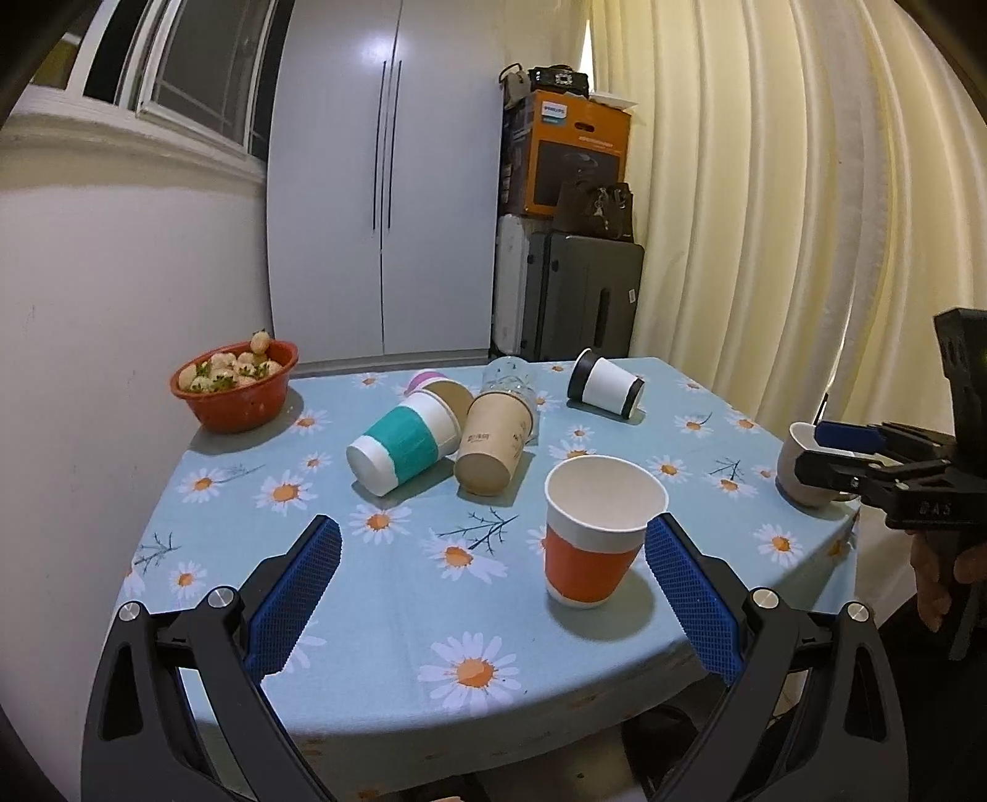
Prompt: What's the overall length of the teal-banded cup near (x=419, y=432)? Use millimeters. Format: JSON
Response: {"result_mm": 108}

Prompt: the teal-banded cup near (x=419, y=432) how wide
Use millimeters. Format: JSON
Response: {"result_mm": 60}

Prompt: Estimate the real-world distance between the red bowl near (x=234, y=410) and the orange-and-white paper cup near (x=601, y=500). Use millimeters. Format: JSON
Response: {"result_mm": 394}

